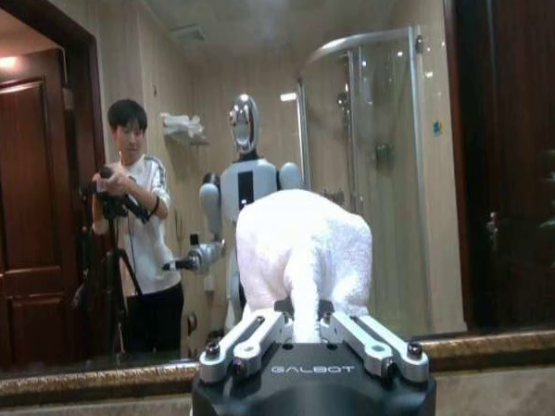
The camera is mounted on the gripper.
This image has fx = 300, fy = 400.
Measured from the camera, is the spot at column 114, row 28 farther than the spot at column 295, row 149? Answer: No
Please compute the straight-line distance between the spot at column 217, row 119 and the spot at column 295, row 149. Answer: ~0.78 meters
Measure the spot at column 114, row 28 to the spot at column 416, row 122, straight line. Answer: ~2.11 meters
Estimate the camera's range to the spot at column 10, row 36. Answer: ~1.82 meters
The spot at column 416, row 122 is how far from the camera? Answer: ~2.04 meters
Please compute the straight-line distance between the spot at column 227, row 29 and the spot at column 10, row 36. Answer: ~1.38 meters
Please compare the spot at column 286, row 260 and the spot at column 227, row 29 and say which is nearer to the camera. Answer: The spot at column 286, row 260
